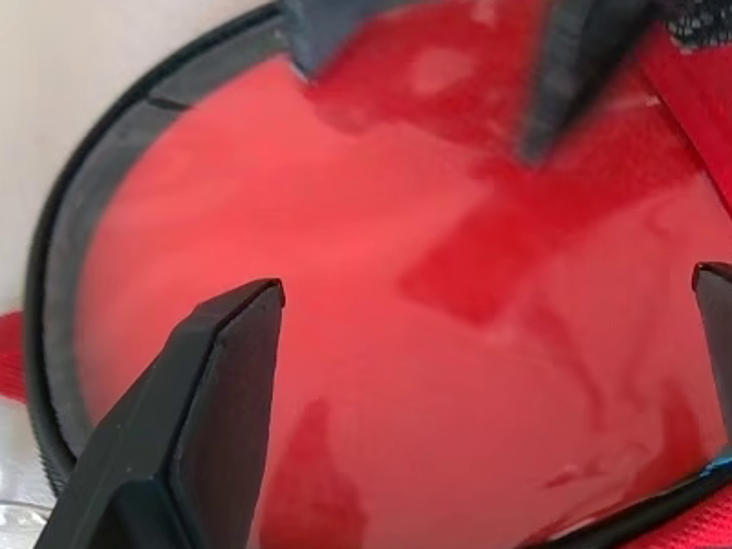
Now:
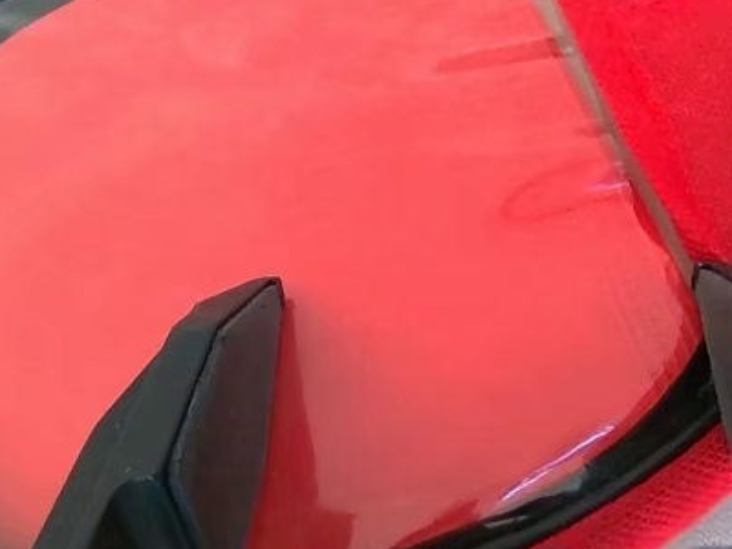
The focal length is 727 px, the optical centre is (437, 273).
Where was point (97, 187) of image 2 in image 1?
[268, 225]
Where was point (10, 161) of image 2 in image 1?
[192, 206]
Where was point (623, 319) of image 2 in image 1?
hidden
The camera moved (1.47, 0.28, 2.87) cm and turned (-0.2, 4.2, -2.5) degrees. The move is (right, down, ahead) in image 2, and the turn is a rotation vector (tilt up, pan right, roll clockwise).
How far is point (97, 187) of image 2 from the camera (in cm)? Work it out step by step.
Same point in image 1: (268, 225)
Lens distortion: small
Without the rotation = (268, 225) rotated by (0.2, -4.2, 2.5) degrees = (213, 213)
Parallax in x = 213 − 97 = 116 px
Pixels from centre = 213 − 437 = -224 px
Depth = (focal length × move right − pixels from centre × move ahead) ÷ parallax = (727 × 1.47 − (-224) × 2.87) ÷ 116 = (1068.69 − (-642.88)) ÷ 116 = 1711.57 ÷ 116 = 14.8 cm
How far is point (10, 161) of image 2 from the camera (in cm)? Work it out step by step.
Same point in image 1: (192, 206)
Lens distortion: small
Without the rotation = (192, 206) rotated by (0.2, -4.2, 2.5) degrees = (134, 189)
Parallax in x = 134 − 10 = 124 px
Pixels from centre = 134 − 437 = -303 px
Depth = (focal length × move right − pixels from centre × move ahead) ÷ parallax = (727 × 1.47 − (-303) × 2.87) ÷ 124 = (1068.69 − (-869.61)) ÷ 124 = 1938.3 ÷ 124 = 15.6 cm
